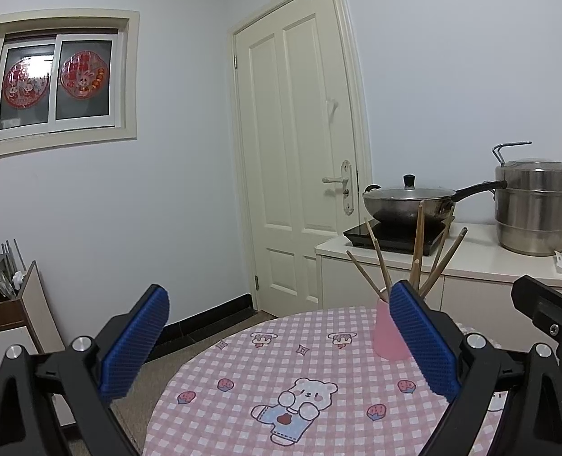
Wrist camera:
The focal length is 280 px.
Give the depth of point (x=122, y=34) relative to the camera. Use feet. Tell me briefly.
It's roughly 4.0 feet from the lens.
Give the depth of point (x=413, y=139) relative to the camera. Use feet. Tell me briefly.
It's roughly 3.3 feet from the lens.
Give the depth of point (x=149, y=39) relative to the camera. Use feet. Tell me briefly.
It's roughly 4.3 feet from the lens.
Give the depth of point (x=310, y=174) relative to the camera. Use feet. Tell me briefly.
It's roughly 4.7 feet from the lens.
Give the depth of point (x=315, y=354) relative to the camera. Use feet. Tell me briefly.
It's roughly 1.5 feet from the lens.
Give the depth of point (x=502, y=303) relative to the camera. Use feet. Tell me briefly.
It's roughly 1.6 feet from the lens.
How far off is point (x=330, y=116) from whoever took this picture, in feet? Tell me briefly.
Around 4.1 feet.
